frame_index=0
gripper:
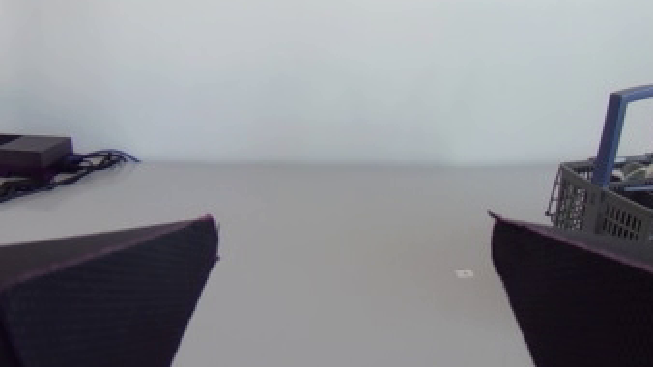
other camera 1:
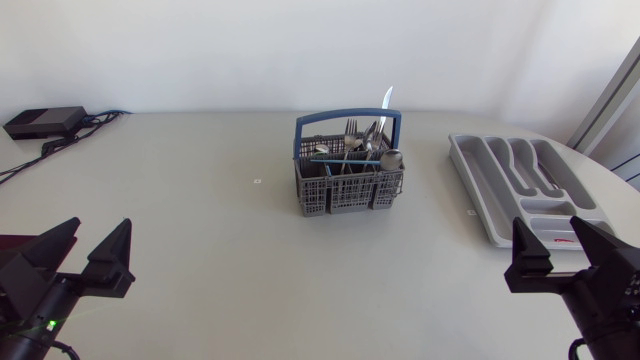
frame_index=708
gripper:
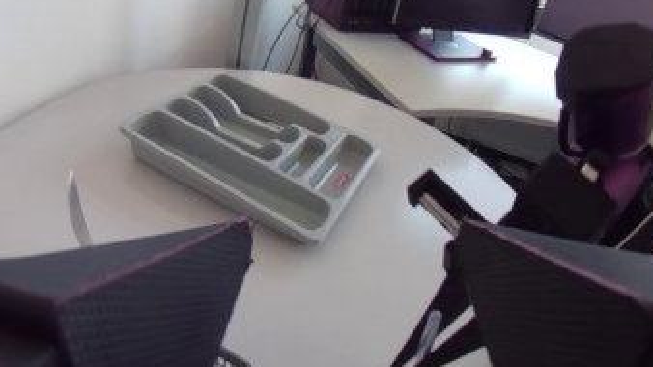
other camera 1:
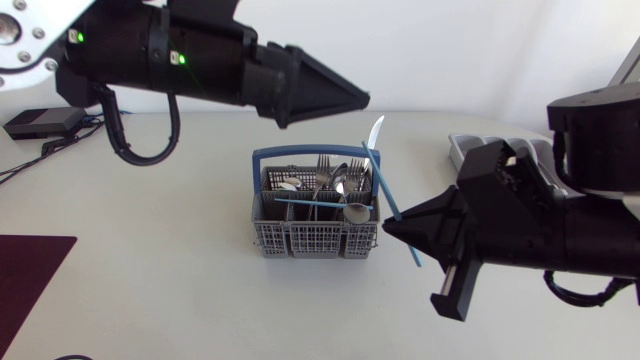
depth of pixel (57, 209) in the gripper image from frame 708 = 53.8 centimetres
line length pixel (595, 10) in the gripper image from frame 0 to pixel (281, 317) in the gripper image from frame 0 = 80.5 centimetres
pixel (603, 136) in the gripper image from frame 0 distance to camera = 34.8 centimetres
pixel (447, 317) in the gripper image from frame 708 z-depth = 21.8 centimetres
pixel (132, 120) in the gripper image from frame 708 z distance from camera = 64.7 centimetres
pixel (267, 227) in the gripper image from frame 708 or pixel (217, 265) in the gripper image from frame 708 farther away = Pixel (267, 227) in the gripper image from frame 708
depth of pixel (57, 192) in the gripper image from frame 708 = 56.3 centimetres
